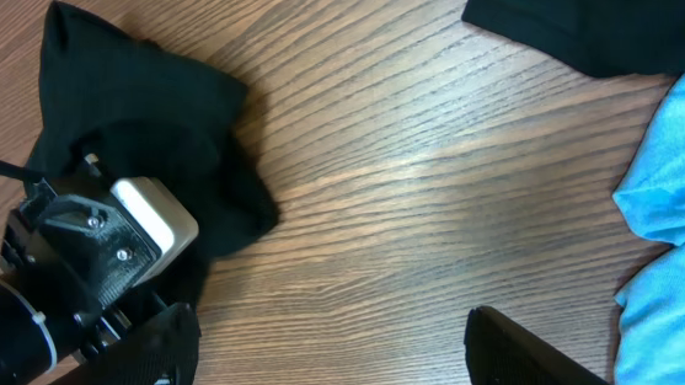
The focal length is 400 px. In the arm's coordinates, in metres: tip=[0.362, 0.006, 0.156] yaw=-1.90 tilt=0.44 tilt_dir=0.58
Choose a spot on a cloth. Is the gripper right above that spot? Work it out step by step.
Cloth: pixel (622, 16)
Spot straight below the gripper: (426, 196)
Gap right in the image ≈ 0.088 m
Gap up in the image ≈ 0.096 m
Image right, in the arm's axes = (cos(yaw), sin(yaw)) = (cos(-1.90), sin(-1.90)) = (-0.323, -0.946)
Image up, in the arm's axes = (-sin(yaw), cos(yaw)) = (0.946, -0.323)
Move = gap right × image right + gap up × image up = 0.088 × (-0.323, -0.946) + 0.096 × (0.946, -0.323) = (0.062, -0.114) m
New position = tip + move = (0.362, 0.006) + (0.062, -0.114) = (0.424, -0.108) m
Distance to move = √(0.062² + (-0.114)²) = 0.130 m
Lined up (within 0.02 m)? 0.130 ≥ 0.02, so no
